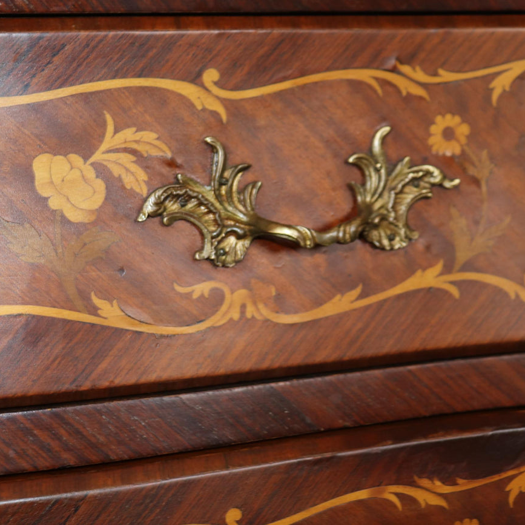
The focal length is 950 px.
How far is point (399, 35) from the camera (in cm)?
47.5
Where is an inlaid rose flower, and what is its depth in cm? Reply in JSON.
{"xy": [69, 186], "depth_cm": 43.8}
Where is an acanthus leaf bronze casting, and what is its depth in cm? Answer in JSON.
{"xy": [244, 224], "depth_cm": 45.3}
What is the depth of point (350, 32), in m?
0.469
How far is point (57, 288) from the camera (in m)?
0.440
